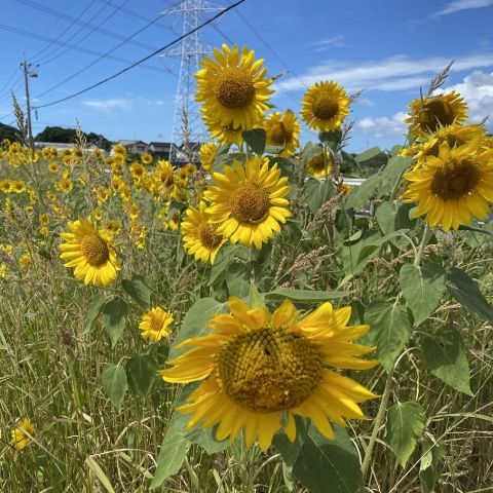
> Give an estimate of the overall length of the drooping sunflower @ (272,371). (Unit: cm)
~19.2 centimetres
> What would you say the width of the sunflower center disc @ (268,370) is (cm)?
~9.5 centimetres
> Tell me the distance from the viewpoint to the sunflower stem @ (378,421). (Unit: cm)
~95.9 centimetres
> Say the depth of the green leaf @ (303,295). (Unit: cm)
~69.1 centimetres
